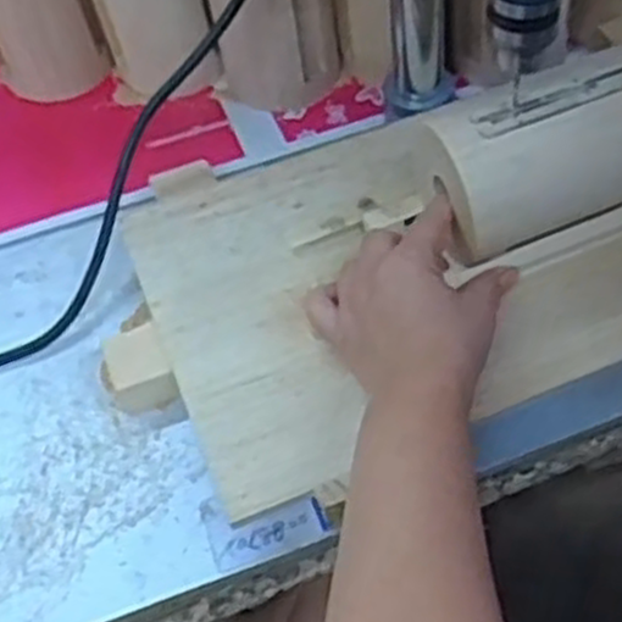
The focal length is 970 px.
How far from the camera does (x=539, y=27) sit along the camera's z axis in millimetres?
417

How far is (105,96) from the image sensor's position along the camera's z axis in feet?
2.262

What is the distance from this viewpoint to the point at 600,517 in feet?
3.649

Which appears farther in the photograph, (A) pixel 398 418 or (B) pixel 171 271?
(B) pixel 171 271

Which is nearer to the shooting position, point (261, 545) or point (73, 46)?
point (261, 545)

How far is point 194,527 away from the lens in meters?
0.494

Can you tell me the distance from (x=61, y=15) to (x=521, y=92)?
319mm

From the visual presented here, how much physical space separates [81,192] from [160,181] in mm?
68

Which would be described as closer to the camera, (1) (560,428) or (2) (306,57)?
(1) (560,428)

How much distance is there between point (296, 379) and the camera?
0.502 m

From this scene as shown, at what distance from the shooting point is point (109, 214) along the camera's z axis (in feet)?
1.950

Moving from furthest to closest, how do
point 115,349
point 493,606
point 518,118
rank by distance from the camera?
point 115,349 > point 518,118 > point 493,606

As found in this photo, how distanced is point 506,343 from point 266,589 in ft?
0.601

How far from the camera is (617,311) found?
0.505 m

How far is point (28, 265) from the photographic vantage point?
60.8cm

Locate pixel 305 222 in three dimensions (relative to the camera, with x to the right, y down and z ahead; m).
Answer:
(-0.002, -0.050, 0.558)

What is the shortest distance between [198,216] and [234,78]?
0.124 m

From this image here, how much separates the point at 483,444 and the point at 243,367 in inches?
5.18

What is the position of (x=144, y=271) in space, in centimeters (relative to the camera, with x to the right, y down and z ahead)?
(-9.2, -2.2, 55.4)

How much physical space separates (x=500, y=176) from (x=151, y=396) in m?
0.221

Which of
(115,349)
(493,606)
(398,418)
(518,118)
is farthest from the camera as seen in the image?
(115,349)

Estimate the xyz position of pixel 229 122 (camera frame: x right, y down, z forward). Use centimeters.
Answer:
(-5.3, -12.6, 65.9)

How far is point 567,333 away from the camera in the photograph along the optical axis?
499 millimetres
